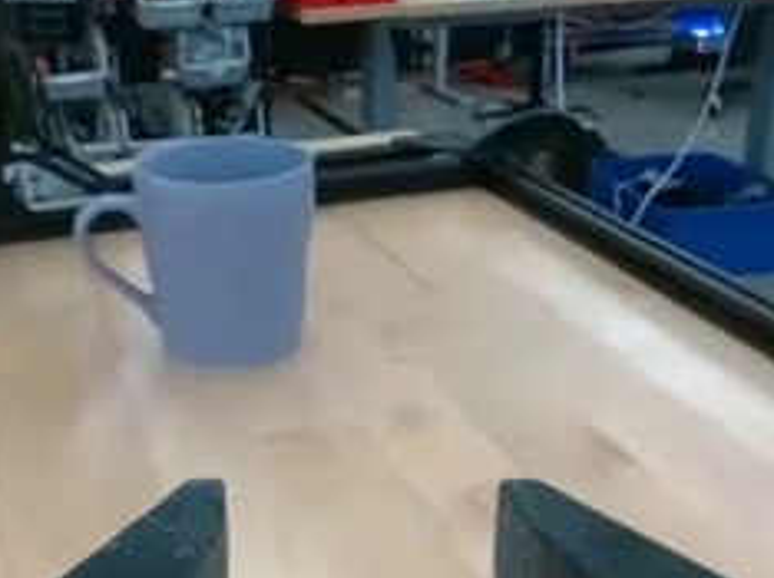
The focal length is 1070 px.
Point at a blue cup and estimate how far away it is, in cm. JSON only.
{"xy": [216, 203], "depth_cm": 48.4}
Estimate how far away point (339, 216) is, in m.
0.743
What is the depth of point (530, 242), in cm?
67.7
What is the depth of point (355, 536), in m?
0.397
